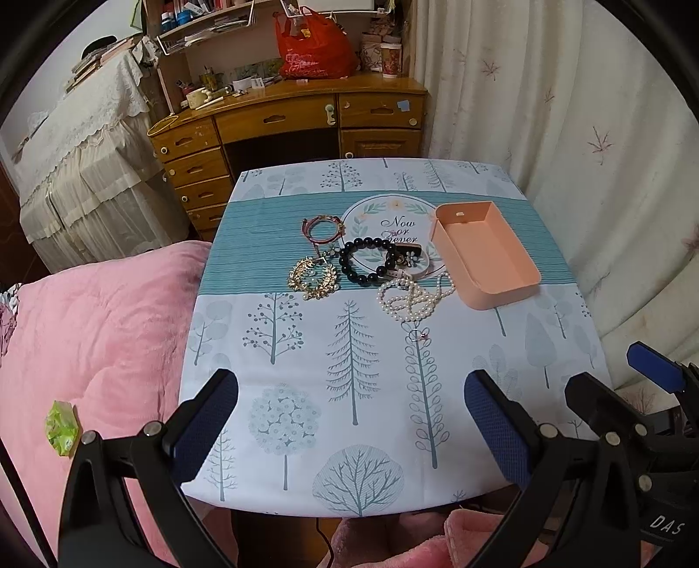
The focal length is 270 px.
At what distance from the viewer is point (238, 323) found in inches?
13.99

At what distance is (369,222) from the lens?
0.449 metres

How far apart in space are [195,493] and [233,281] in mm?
318

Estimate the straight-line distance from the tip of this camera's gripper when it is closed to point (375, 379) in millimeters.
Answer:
192

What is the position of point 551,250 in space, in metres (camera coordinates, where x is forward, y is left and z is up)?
(0.409, -0.397, 0.089)

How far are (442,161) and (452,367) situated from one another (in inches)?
19.47

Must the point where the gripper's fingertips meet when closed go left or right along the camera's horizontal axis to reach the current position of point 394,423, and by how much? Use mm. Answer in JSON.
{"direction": "right", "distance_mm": 53}

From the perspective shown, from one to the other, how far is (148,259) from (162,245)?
2.372 feet

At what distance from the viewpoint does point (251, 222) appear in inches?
18.25

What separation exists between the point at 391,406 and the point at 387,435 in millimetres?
35

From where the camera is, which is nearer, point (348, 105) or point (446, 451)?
point (446, 451)

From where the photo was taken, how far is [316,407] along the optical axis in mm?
293

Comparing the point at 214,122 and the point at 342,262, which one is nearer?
the point at 342,262

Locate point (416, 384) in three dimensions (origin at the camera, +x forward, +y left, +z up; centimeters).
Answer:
(30.2, -8.2, -10.5)

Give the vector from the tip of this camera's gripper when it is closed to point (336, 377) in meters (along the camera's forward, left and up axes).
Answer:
(0.182, 0.014, -0.062)

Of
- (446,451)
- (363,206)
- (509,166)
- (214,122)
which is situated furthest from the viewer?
(214,122)

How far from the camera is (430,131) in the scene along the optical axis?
0.868m

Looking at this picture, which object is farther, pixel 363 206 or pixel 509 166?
pixel 509 166

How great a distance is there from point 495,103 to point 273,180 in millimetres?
622

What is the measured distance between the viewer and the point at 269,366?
32.1 centimetres

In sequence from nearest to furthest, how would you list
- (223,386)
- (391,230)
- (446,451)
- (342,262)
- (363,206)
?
(223,386) < (446,451) < (342,262) < (391,230) < (363,206)

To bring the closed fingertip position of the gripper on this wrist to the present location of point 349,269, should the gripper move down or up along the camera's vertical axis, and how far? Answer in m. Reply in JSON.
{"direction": "up", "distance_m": 0.073}

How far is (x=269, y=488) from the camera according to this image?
241 millimetres

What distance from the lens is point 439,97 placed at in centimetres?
71.2

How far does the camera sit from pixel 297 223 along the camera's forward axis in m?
0.454

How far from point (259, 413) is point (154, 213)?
4.117 ft

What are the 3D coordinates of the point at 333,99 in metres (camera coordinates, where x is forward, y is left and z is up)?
(0.803, 0.054, 0.728)
